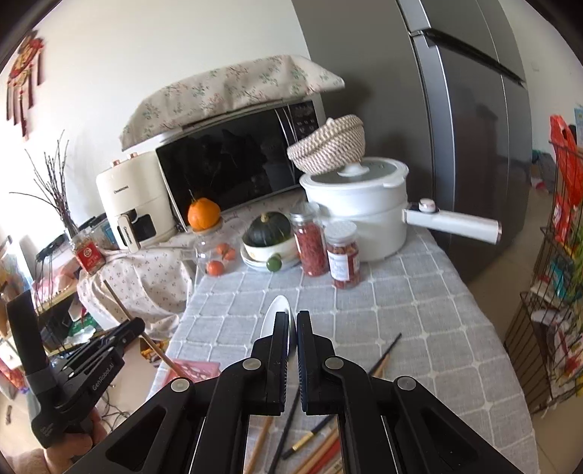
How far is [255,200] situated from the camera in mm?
648

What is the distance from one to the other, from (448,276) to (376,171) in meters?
0.26

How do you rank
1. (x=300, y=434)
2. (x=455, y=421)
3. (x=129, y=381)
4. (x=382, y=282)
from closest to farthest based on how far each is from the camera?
(x=455, y=421)
(x=300, y=434)
(x=382, y=282)
(x=129, y=381)

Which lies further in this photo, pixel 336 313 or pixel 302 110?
pixel 302 110

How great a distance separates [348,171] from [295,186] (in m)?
0.23

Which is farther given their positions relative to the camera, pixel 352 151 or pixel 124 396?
pixel 124 396

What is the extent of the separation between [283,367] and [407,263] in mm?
438

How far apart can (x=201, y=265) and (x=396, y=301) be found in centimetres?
50.3

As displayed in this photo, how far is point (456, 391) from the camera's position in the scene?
19.2cm

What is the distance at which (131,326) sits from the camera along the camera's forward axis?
0.614ft

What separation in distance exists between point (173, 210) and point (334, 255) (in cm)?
54.2

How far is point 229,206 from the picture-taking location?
0.63 meters

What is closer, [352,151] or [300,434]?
[300,434]

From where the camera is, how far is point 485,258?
649mm

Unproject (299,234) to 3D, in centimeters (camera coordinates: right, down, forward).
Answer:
(1.5, -0.5, 44.3)

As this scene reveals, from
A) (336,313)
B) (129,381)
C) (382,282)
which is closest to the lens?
(336,313)

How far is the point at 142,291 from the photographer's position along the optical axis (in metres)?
0.60

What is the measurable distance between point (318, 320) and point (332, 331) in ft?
0.12

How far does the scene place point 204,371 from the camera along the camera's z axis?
231 millimetres

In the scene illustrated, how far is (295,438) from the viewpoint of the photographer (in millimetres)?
206

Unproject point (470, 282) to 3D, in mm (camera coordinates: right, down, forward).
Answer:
(662, 148, 658)

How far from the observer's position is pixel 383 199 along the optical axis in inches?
15.62

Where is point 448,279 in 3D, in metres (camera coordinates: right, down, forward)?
(0.298, 0.073, 0.364)
